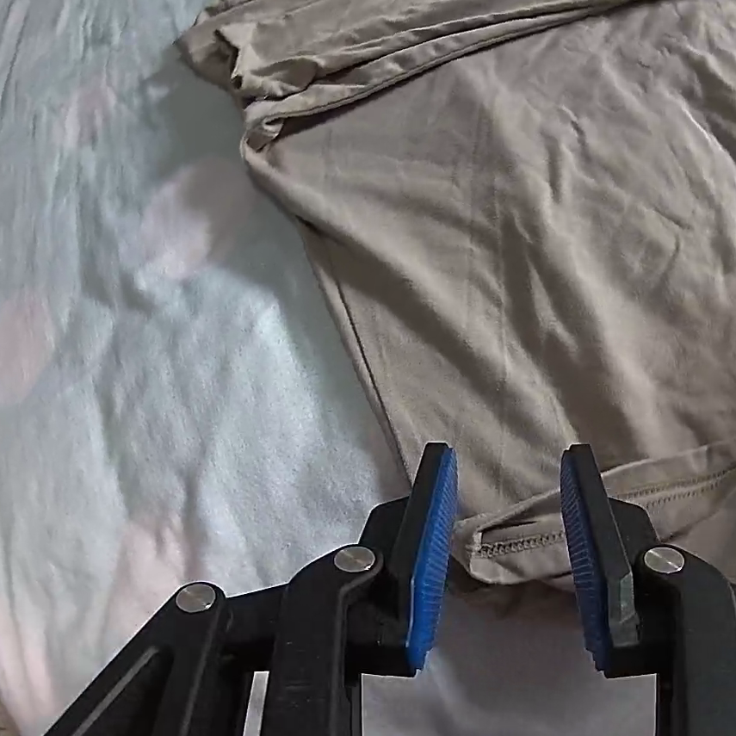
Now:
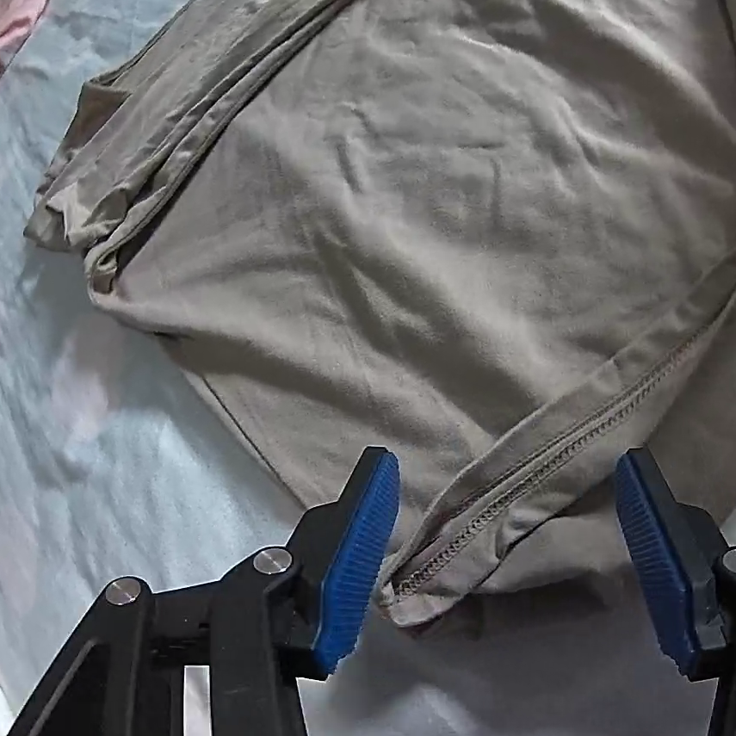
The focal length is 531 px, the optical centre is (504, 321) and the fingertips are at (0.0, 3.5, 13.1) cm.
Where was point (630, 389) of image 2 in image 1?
[711, 475]
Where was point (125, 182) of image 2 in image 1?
[318, 58]
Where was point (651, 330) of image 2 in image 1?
out of view
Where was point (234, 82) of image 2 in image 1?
[468, 28]
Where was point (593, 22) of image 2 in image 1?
out of view
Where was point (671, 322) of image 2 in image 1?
out of view
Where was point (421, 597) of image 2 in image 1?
[493, 564]
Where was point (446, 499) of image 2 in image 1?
[544, 497]
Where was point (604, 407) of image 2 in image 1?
[690, 481]
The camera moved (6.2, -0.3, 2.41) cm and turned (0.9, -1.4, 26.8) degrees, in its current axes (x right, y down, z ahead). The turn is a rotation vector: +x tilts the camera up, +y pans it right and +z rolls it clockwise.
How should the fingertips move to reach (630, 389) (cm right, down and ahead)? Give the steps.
In image 1: (711, 475)
Lens distortion: too large to triangulate
Depth ≈ 15.7 cm
Right of the camera = (x − centre x) × depth / focal length = (630 − 504) × 15.7 / 531 = 3.7 cm
Down from the camera = (y − centre y) × depth / focal length = (389 − 321) × 15.7 / 531 = 2.0 cm
From the fingertips = (right, down, depth) − fingertips = (3.7, 2.0, 15.7) − (0.0, 3.5, 13.1) = (3.7, -1.5, 2.6) cm
Is that point where the fingertips would close? no
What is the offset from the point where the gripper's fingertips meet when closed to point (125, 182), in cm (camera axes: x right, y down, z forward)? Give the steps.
In image 1: (318, 58)
Lens distortion: too large to triangulate
Depth ≈ 22.6 cm
Right of the camera ≈ -20.6 cm
Down from the camera ≈ -7.5 cm
From the fingertips = (right, down, depth) − fingertips = (-20.6, -7.5, 22.6) − (0.0, 3.5, 13.1) = (-20.6, -11.0, 9.5) cm
Is that point where the fingertips would close? no
